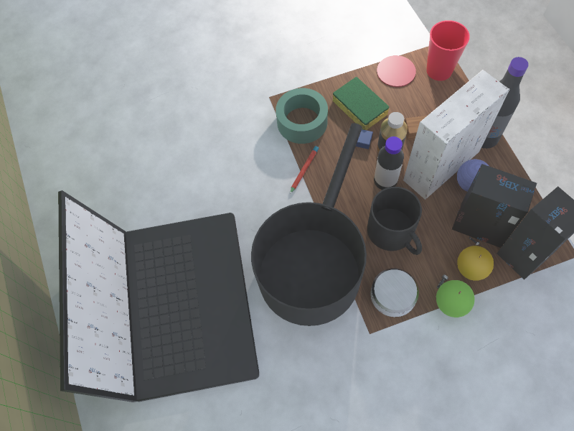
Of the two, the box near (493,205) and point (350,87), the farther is point (350,87).
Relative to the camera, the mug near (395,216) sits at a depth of 114.1 centimeters.
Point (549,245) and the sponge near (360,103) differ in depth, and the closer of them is point (549,245).
